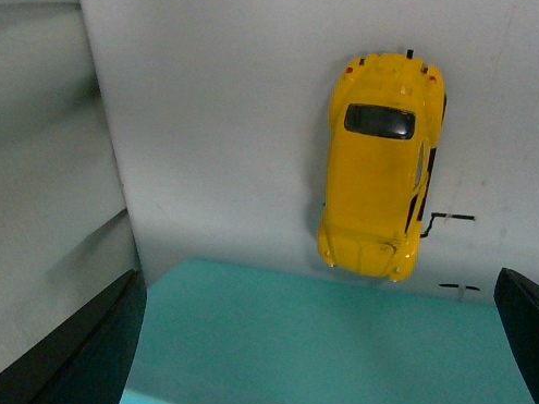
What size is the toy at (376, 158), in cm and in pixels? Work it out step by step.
Physical size ≈ 10.1 cm
Edges: (355, 272), (397, 55)
Size in the image = √((397 − 355)² + (272 − 55)²) = 221 px
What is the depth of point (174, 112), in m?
0.238
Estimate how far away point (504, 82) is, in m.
0.177
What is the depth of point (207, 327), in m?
0.213
